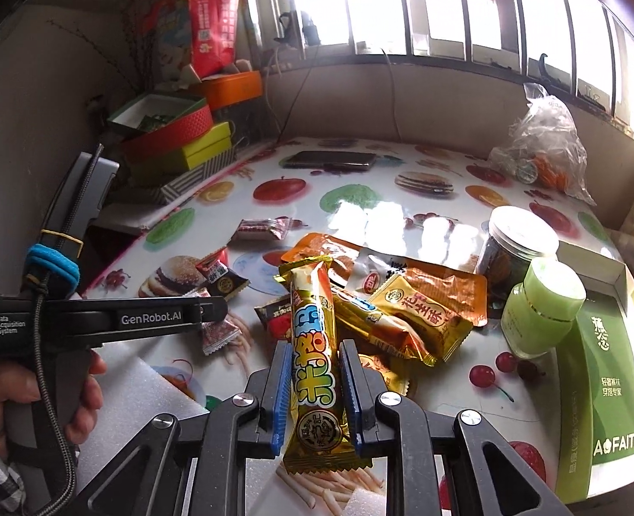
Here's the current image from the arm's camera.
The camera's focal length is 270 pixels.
Please tell me the depth of point x=183, y=215 as seen from the camera.
A) 62.5 centimetres B) 13.5 centimetres C) 37.5 centimetres D) 22.6 centimetres
=> C
What distance separates point x=217, y=266 from the camera?
A) 8.4 centimetres B) 23.2 centimetres C) 14.0 centimetres D) 38.4 centimetres
=> B
At what distance from the camera does point x=462, y=230 appear?
A) 14.4 centimetres B) 27.4 centimetres
=> B
For this image, determine the depth of point x=221, y=331.
A) 19.1 centimetres B) 9.3 centimetres
=> A
